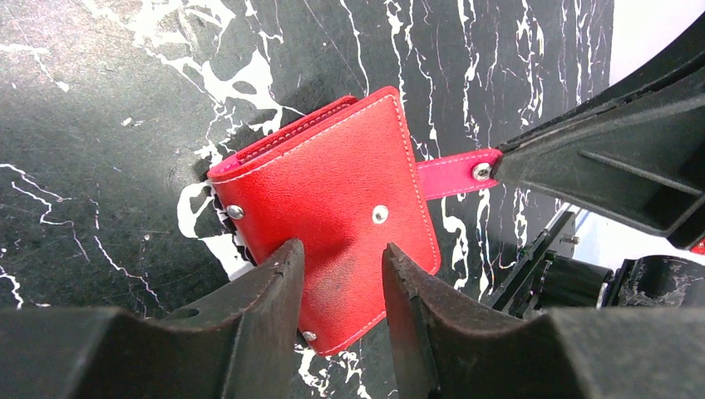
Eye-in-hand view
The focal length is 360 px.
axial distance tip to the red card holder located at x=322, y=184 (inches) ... 0.5
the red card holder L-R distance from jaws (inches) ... left 0.3
